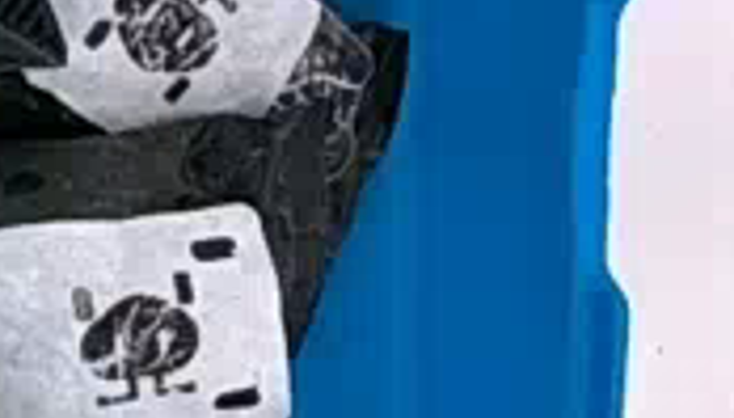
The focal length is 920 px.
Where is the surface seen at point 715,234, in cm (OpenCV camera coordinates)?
(15.0, 1.1, 39.0)

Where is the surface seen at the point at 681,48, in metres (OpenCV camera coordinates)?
(0.126, -0.063, 0.371)

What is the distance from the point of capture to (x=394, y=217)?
287 millimetres

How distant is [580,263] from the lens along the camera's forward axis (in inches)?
9.94

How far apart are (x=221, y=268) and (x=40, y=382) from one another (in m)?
0.044

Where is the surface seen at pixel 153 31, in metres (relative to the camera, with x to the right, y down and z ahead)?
(-0.047, -0.039, 0.211)

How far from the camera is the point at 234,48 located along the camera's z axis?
22.0 cm

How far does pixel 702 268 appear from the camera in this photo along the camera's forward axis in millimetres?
387

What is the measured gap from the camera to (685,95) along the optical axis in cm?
37.4

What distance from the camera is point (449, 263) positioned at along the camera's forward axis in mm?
280

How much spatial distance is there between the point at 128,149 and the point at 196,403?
5.7 cm

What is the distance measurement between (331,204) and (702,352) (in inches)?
8.90

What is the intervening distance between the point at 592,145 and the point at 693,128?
14.5 cm

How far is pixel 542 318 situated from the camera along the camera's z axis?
0.847 feet

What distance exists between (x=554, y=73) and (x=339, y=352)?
10.6 centimetres

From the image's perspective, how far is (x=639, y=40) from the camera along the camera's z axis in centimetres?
35.7

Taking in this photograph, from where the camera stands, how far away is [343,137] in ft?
0.794
